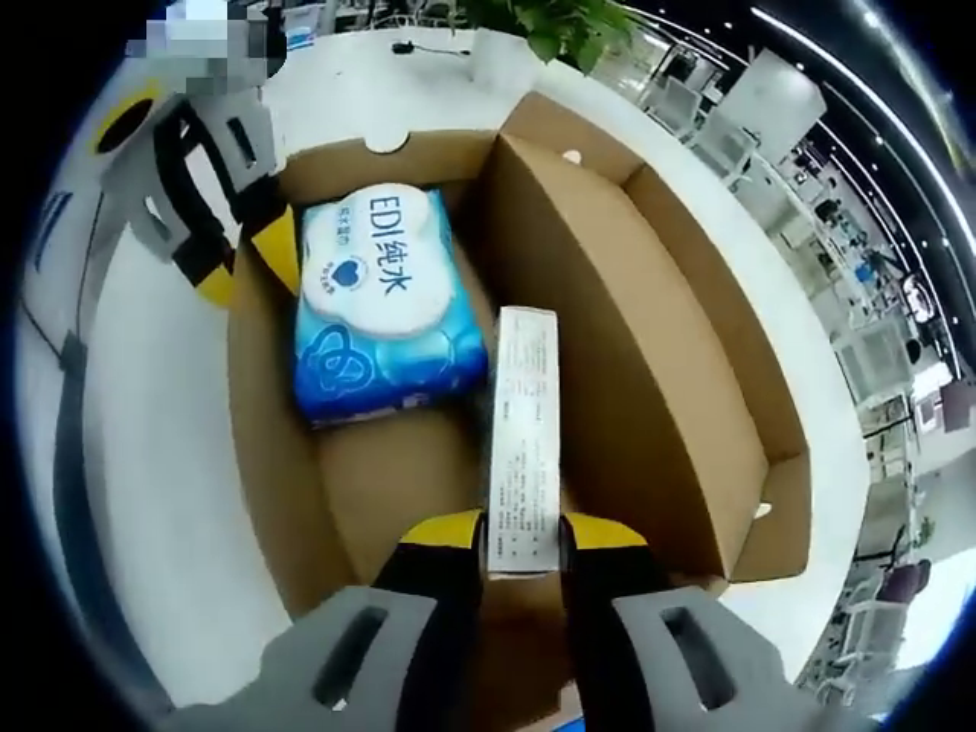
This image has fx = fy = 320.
How broad is the narrow white carton at column 523, row 476?
around 2.8 cm
How far away does the narrow white carton at column 523, row 476 sit from the point where this was shot?
around 12.3 cm
distance camera the wipes pack at column 388, row 336
around 13.5 cm
